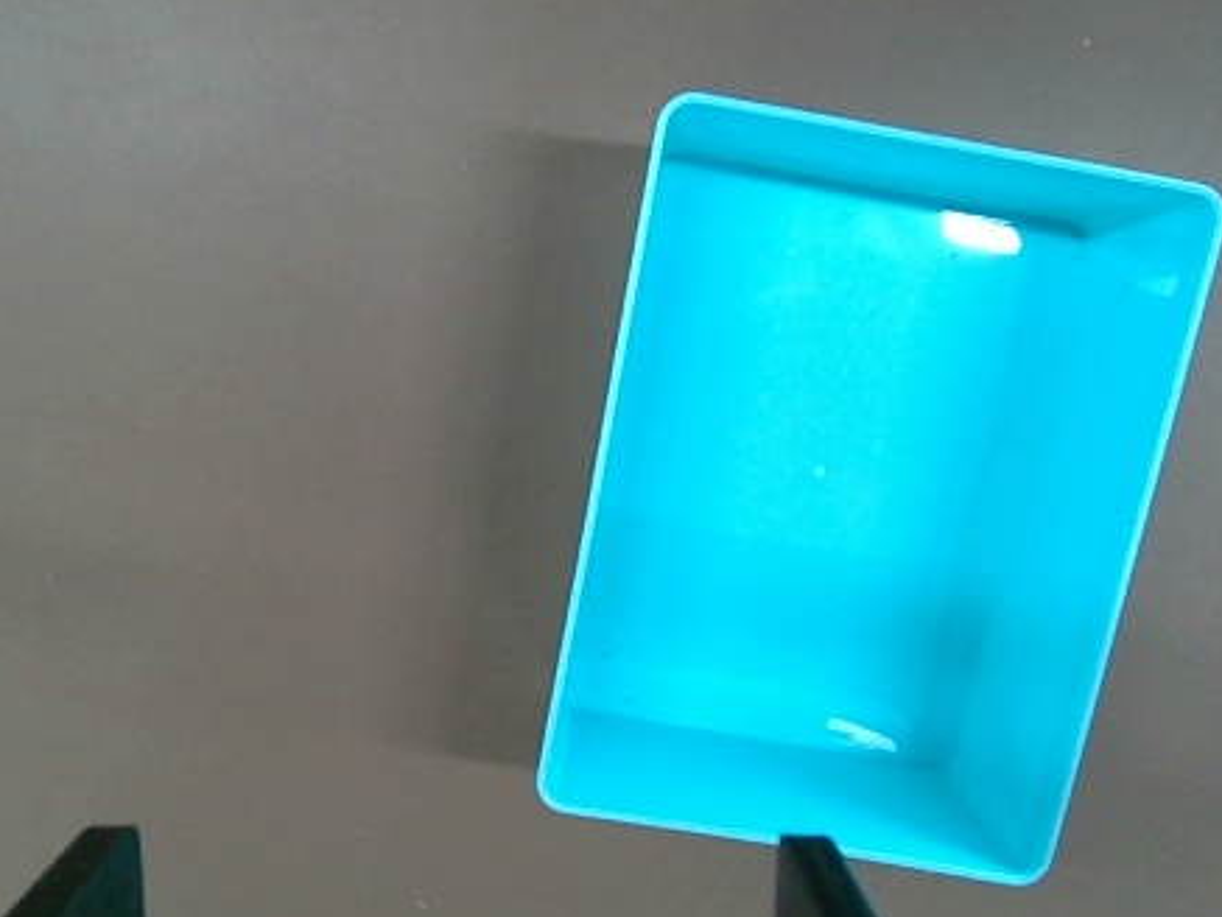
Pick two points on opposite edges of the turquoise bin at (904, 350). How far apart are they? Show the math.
Physical span: about 25.3 cm
Edges: (600, 446), (1137, 544)
Apparent span = sqrt((1137 - 600)^2 + (544 - 446)^2) = 546 px
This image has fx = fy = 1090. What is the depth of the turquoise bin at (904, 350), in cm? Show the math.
Depth = focal length * physical span / apparent span = 1090 * 25.3 / 546 = 50.5 cm
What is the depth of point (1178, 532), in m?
0.571
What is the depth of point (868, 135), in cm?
44.9
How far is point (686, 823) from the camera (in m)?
0.493
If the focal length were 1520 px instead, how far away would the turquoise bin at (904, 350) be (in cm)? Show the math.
Depth = focal length * physical span / apparent span = 1520 * 25.3 / 546 = 70.4 cm
